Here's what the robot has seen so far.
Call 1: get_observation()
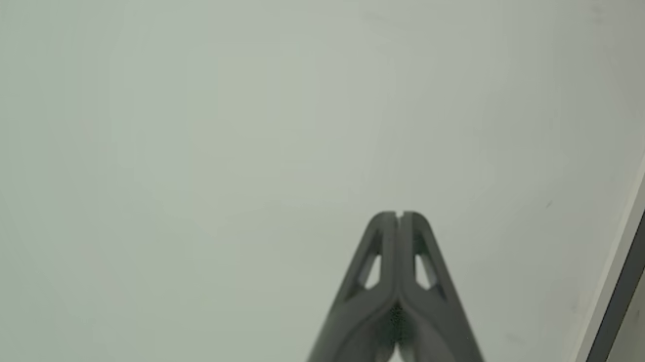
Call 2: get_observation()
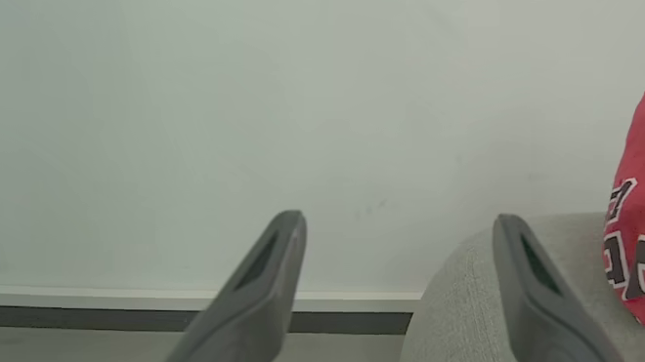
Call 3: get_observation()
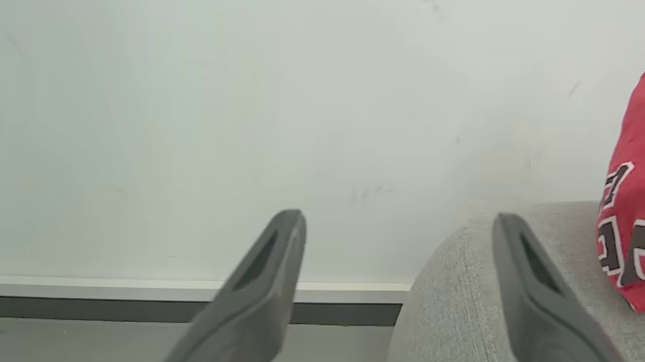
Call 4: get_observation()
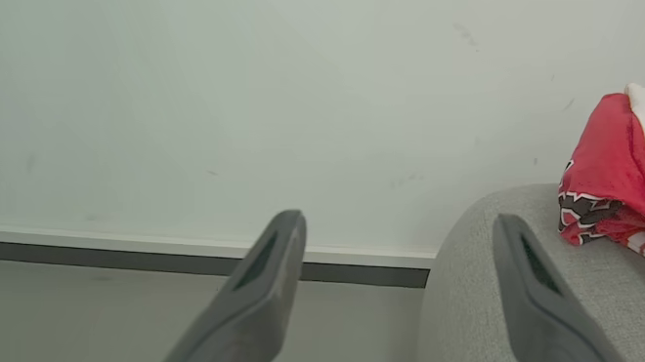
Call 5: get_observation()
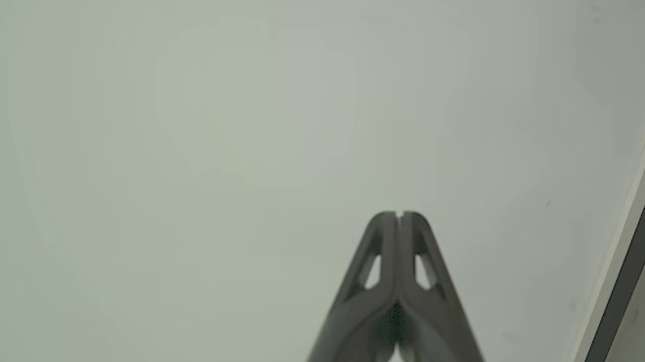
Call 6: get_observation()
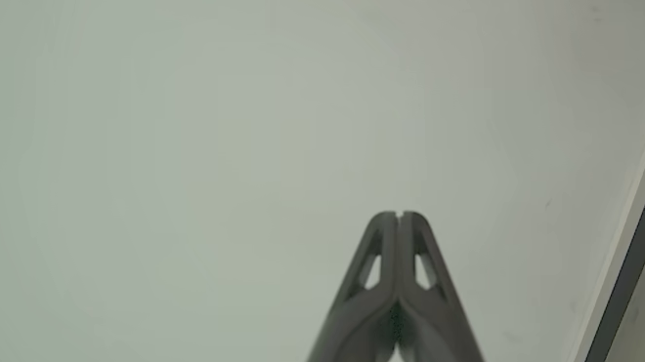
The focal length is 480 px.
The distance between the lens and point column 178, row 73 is 0.654 meters.
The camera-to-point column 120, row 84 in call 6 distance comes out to 0.667 meters.
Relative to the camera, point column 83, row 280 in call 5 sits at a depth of 0.815 meters.
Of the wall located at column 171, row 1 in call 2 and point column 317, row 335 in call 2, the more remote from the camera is point column 317, row 335 in call 2.
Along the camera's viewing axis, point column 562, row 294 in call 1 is 0.773 meters out.
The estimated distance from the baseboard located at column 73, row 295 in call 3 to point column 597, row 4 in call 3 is 0.729 meters.
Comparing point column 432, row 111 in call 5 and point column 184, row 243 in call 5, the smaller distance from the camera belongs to point column 432, row 111 in call 5.
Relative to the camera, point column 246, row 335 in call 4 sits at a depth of 0.083 meters.
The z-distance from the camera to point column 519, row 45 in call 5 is 0.598 meters.
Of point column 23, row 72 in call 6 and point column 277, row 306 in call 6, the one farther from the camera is point column 277, row 306 in call 6.
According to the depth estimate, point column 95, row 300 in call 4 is 0.822 meters from the camera.
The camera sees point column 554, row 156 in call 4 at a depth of 0.670 meters.
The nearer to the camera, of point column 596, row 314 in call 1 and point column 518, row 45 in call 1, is point column 518, row 45 in call 1.
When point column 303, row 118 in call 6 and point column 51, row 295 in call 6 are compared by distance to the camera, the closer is point column 303, row 118 in call 6.
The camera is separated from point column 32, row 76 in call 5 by 0.670 meters.
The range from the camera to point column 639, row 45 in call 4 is 0.578 meters.
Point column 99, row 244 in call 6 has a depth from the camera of 0.783 meters.
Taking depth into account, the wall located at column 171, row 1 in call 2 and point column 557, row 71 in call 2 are 0.406 meters apart.
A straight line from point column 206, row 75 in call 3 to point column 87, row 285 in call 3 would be 0.343 meters long.
